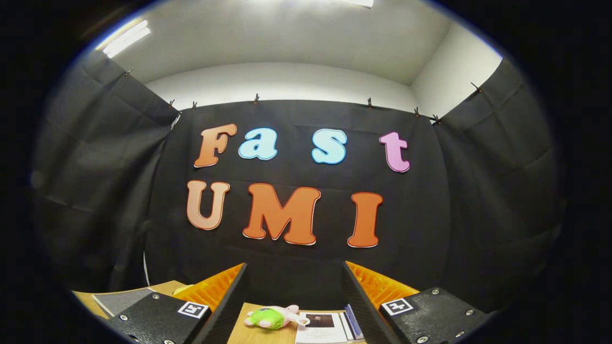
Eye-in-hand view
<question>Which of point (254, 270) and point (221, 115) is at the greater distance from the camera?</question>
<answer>point (221, 115)</answer>
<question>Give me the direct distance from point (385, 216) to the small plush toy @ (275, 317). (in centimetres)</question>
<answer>Around 71.7 cm.</answer>
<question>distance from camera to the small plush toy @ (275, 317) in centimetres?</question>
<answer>Maybe 38.5 cm.</answer>
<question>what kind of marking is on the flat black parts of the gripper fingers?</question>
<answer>each one has a square black and white printed marker on it.</answer>
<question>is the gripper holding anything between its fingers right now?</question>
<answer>no, it isn't</answer>
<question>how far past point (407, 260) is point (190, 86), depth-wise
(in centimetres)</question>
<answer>Approximately 95.1 cm.</answer>
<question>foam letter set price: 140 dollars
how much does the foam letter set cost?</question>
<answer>140 dollars</answer>
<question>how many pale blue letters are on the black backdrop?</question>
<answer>two</answer>
